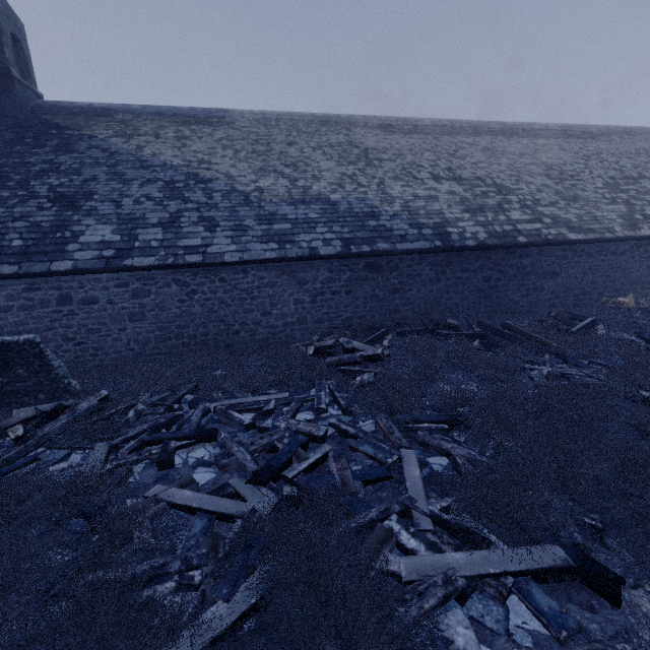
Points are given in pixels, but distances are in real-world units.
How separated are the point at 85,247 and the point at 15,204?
9.05ft

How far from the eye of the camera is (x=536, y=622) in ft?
8.09

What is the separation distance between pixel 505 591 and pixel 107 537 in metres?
3.70

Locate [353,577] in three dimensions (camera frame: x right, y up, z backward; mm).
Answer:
(228, -1988, -2561)

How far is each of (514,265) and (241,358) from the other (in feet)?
31.7

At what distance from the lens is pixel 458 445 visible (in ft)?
14.5

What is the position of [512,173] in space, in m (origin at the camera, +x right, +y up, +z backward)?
(8.10, 6.57, -14.05)

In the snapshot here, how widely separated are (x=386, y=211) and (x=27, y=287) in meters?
10.3

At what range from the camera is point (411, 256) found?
10320mm

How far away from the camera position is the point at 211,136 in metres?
12.5

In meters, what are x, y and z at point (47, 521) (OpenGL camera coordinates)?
(-3.02, -2.14, -3.54)

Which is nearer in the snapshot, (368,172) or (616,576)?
(616,576)

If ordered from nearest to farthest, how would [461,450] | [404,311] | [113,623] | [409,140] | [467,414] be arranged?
1. [113,623]
2. [461,450]
3. [467,414]
4. [404,311]
5. [409,140]

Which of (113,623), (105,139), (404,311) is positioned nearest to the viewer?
(113,623)

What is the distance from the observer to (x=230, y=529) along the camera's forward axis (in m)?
3.46

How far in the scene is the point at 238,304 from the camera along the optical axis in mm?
9297

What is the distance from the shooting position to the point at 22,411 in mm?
5762

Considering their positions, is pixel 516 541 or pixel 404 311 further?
pixel 404 311

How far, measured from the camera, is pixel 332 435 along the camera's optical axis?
17.0 feet

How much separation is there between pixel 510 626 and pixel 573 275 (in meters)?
13.0

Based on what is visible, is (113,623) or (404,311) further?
(404,311)

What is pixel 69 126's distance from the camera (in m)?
11.5

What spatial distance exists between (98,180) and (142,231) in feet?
9.41
